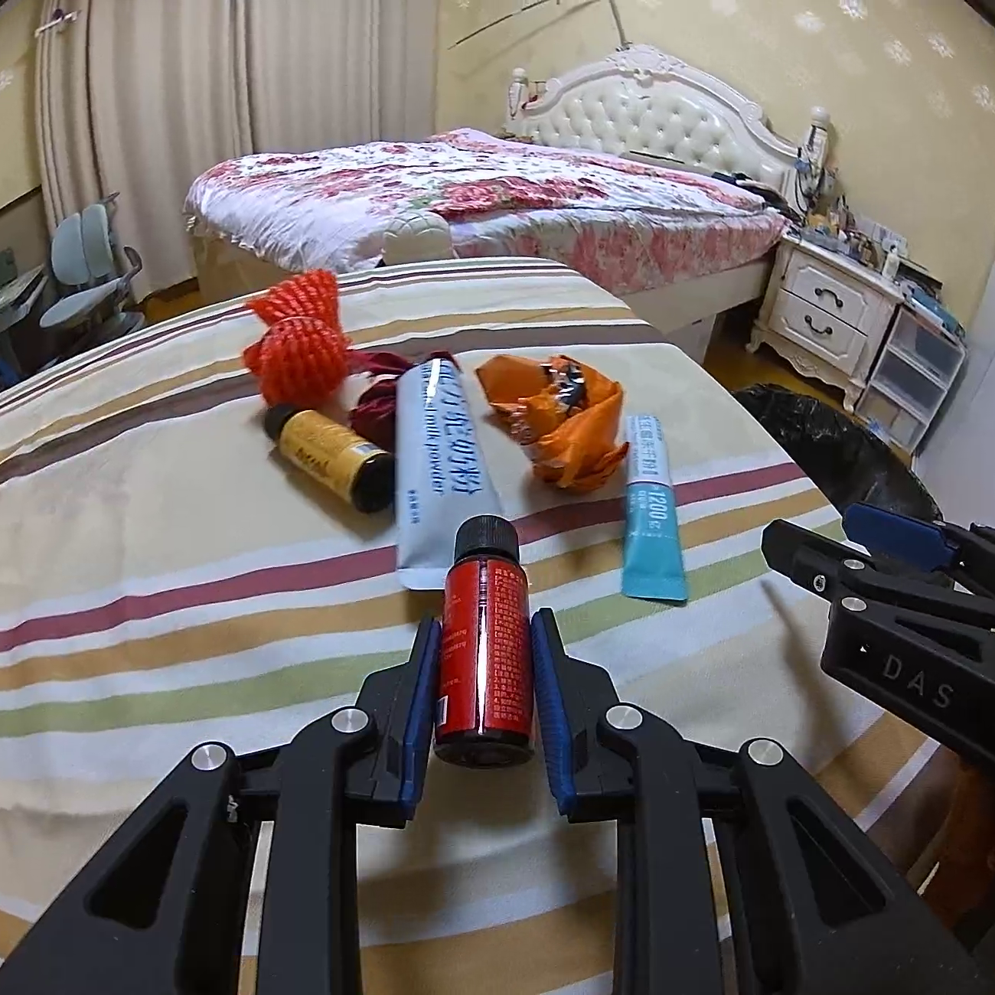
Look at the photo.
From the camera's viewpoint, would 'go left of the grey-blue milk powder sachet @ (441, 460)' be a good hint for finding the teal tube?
no
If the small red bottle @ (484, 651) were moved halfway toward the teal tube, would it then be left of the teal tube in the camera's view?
yes
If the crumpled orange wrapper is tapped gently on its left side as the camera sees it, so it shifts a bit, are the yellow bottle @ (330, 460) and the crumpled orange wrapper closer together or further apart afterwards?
further apart
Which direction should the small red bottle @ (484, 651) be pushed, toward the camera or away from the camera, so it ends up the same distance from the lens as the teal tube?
away from the camera
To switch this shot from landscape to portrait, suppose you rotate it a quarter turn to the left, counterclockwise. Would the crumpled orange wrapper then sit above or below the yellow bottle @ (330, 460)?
above
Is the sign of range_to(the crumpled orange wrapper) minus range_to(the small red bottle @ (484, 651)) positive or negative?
positive
